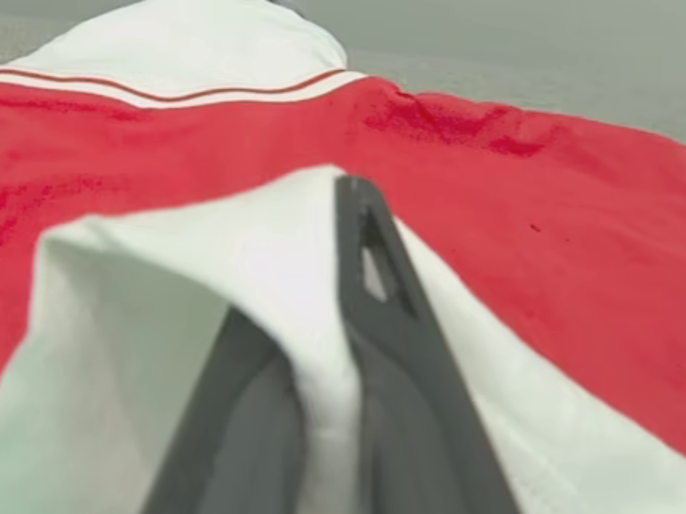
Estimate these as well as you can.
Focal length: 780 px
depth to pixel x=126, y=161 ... 25.4 centimetres
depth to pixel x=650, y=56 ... 85.5 centimetres
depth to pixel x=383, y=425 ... 7.1 centimetres
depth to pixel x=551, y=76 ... 43.8 centimetres
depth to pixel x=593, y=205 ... 32.4 centimetres
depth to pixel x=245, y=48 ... 33.1 centimetres
